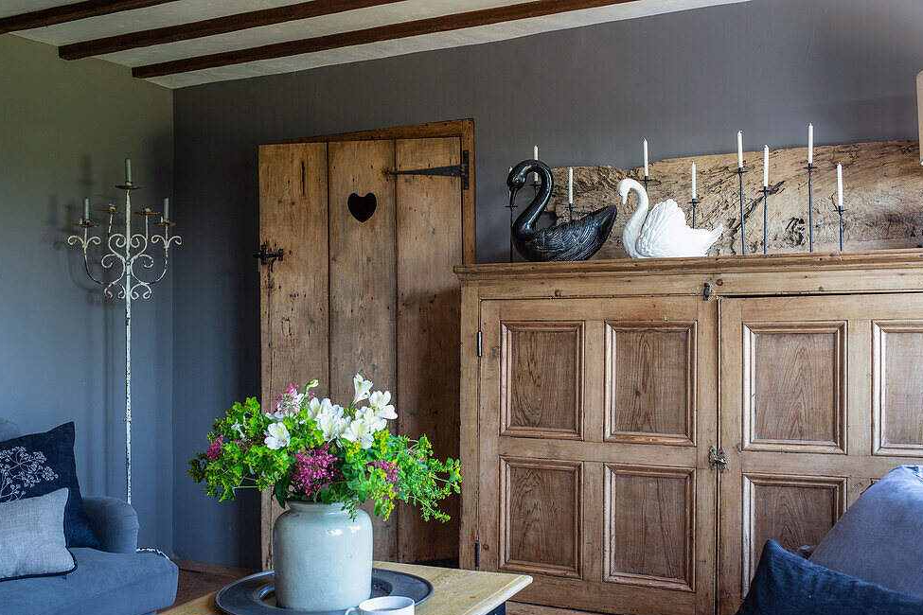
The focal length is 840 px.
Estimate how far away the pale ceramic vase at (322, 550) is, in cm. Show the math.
Edges: (321, 503), (321, 610)
Actual span ~ 22.2 cm
Span in the image = 610 - 503 = 107 px
Depth = focal length * actual span / span in the image = 840 * 22.2 / 107 = 174.3 cm
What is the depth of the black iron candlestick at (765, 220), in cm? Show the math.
Edges: (765, 184), (765, 255)
Actual span ~ 25.9 cm
Span in the image = 255 - 184 = 71 px
Depth = focal length * actual span / span in the image = 840 * 25.9 / 71 = 306.4 cm
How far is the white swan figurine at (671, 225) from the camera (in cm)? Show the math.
Edges: (617, 184), (720, 237)
Actual span ~ 39.5 cm
Span in the image = sqrt((720 - 617)**2 + (237 - 184)**2) = 116 px
Depth = focal length * actual span / span in the image = 840 * 39.5 / 116 = 286.0 cm
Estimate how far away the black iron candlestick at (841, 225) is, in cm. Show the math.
Edges: (841, 205), (840, 252)
Actual span ~ 16.3 cm
Span in the image = sqrt((841 - 840)**2 + (252 - 205)**2) = 47 px
Depth = focal length * actual span / span in the image = 840 * 16.3 / 47 = 291.3 cm
